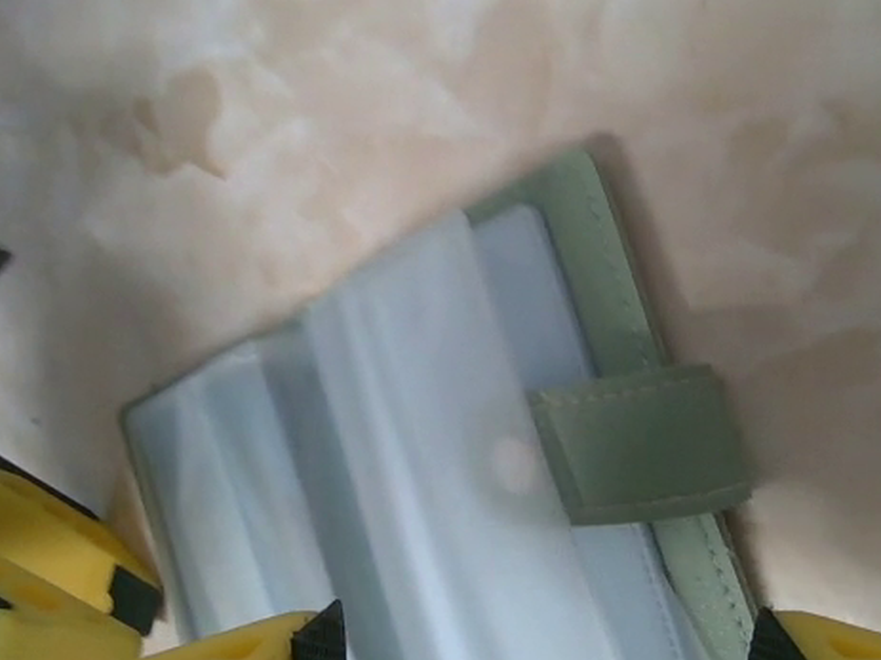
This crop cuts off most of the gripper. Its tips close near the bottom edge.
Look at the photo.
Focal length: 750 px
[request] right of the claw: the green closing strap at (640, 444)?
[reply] yes
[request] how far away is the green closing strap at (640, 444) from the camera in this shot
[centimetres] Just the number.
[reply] 11
